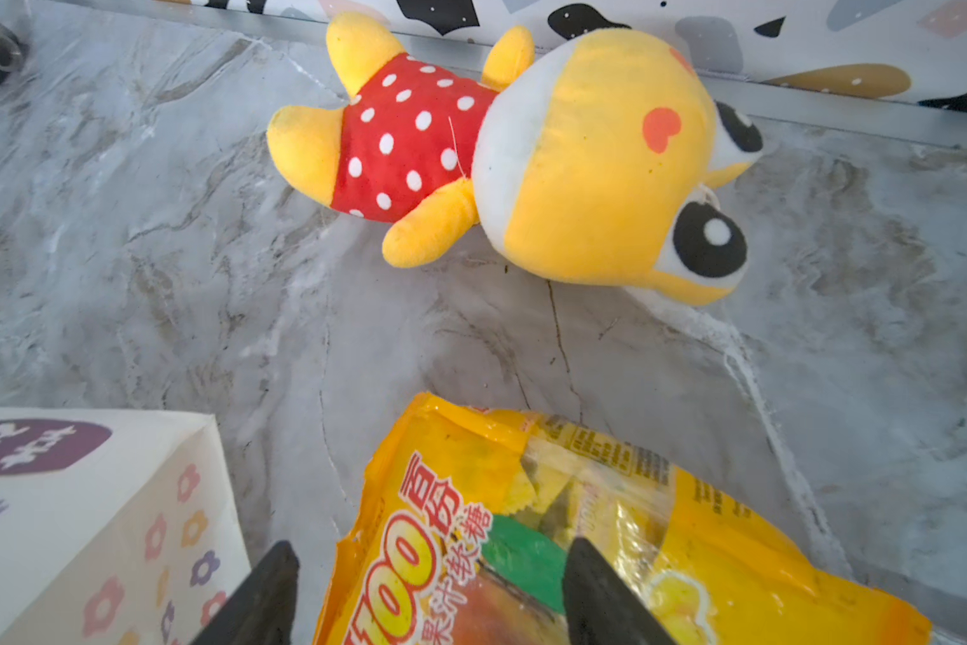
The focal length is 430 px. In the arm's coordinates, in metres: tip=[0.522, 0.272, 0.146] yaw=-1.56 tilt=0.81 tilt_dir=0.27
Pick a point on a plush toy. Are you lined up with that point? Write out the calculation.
Plush toy: at (557, 158)
Going straight down, the gripper lands at: (471, 525)
Error right in the picture ≈ 0.039 m
Error up in the picture ≈ 0.117 m
Picture right, in the arm's axes = (cos(yaw), sin(yaw)) = (cos(-1.56), sin(-1.56)) = (0.011, -1.000)
Picture up, in the arm's axes = (-sin(yaw), cos(yaw)) = (1.000, 0.011)
Move = error right × picture right + error up × picture up = 0.039 × (0.011, -1.000) + 0.117 × (1.000, 0.011) = (0.117, -0.038) m
Goal = tip + move = (0.522, 0.272) + (0.117, -0.038) = (0.639, 0.234) m
Length of the move = √(0.117² + (-0.038)²) = 0.123 m
Lined up (within 0.02 m)? 0.123 ≥ 0.02, so no
